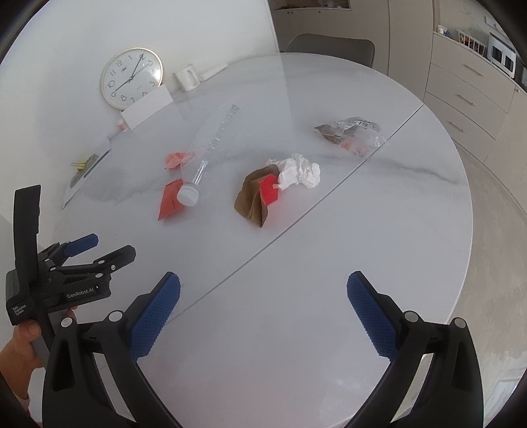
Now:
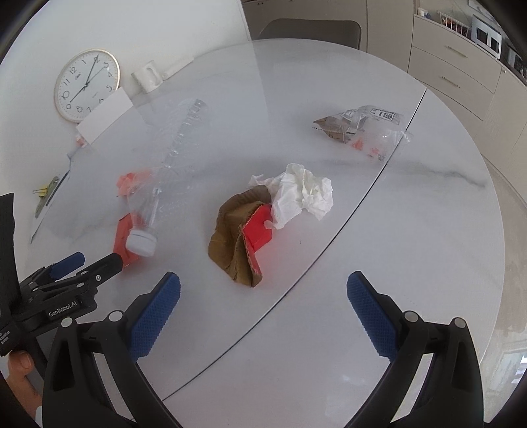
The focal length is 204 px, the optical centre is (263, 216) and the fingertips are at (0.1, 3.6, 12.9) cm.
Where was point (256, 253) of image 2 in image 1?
[267, 205]
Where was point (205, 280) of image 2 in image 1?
[229, 223]
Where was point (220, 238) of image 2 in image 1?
[244, 195]
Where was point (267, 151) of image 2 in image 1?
[281, 145]
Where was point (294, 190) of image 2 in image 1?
[294, 169]
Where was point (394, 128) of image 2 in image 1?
[376, 135]
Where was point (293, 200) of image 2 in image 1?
[292, 174]
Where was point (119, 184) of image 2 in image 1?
[167, 160]
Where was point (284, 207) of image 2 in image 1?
[286, 177]
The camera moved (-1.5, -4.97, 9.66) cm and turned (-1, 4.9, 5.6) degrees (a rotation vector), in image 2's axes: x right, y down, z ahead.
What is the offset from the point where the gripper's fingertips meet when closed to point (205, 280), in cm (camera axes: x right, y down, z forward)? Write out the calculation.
In image 1: (229, 223)
Lens distortion: too large to triangulate
Depth by eye ≈ 17.8 cm
Right of the camera ≈ -5.4 cm
Down from the camera ≈ 6.0 cm
From the fingertips = (right, down, depth) - fingertips = (-5.4, 6.0, 17.8) - (0.1, 3.6, 12.9) = (-5.5, 2.4, 4.9) cm
Would closing now pinch that exact spot? no
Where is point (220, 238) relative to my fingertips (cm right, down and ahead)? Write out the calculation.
In image 1: (244, 195)
Lens distortion: small
With the camera's turn undone = (244, 195) rotated by (1, -4.9, -5.6) degrees = (224, 194)
Parallax in y = 194 - 238 = -44 px
Pixels from centre = 194 - 216 = -22 px
Depth = (focal length · move down - pixels from centre · move ahead) / parallax = (204 · (-4.97) - (-22) · 9.66) / (-44) = (-1013.88 - (-212.52)) / (-44) = -801.36 / (-44) = 18.2 cm
Right of the camera = (x - centre x) · depth / focal length = (220 - 263) · 18.2 / 204 = -3.8 cm
Down from the camera = (y - centre y) · depth / focal length = (238 - 216) · 18.2 / 204 = 2.0 cm
From the fingertips = (right, down, depth) - fingertips = (-3.8, 2.0, 18.2) - (0.1, 3.6, 12.9) = (-3.9, -1.6, 5.3) cm
Would closing now pinch that exact spot? no
